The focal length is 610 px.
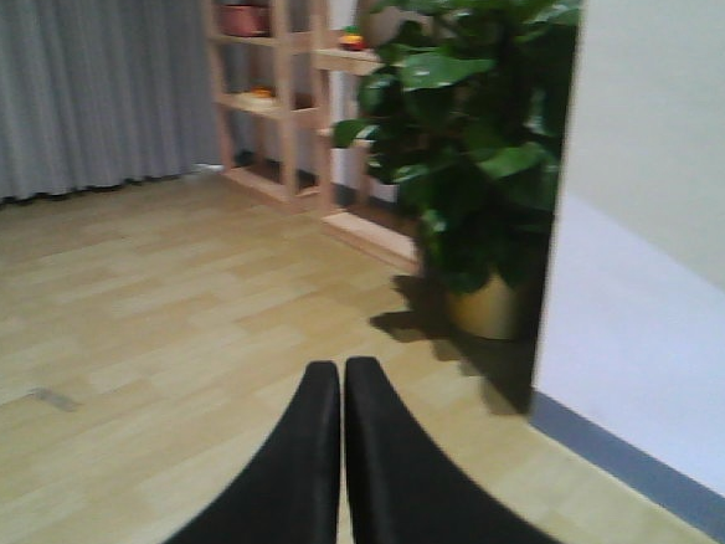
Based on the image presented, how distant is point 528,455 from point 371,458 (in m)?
1.545

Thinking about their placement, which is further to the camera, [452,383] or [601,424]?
[452,383]

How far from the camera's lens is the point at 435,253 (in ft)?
5.456

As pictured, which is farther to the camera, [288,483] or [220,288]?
[220,288]

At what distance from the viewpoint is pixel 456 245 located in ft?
5.718

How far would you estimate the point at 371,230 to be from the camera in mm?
2631

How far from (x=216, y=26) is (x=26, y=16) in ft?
2.817

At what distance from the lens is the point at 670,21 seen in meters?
1.092

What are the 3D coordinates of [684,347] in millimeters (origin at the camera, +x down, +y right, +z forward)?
(147, 632, 1255)

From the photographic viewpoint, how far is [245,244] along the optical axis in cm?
262.7

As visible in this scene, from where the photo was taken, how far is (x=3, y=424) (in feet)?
5.046

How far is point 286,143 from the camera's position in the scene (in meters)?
2.818

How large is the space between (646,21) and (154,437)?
138.9 centimetres

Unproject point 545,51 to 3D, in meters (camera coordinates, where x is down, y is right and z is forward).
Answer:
(-0.528, 0.437, 1.481)

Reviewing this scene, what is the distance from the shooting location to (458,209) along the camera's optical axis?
1650 millimetres

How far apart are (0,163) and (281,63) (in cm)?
145.1

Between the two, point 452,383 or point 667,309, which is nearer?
point 667,309

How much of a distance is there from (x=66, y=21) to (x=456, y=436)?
103.16 inches

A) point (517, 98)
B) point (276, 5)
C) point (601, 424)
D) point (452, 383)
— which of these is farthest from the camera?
point (276, 5)

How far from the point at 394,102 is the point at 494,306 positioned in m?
0.680

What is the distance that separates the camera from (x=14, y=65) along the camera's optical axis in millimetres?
2773

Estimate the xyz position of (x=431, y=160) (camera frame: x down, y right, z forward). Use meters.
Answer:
(-0.301, 0.186, 1.662)

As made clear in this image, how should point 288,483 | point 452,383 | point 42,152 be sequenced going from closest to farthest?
point 288,483 < point 452,383 < point 42,152
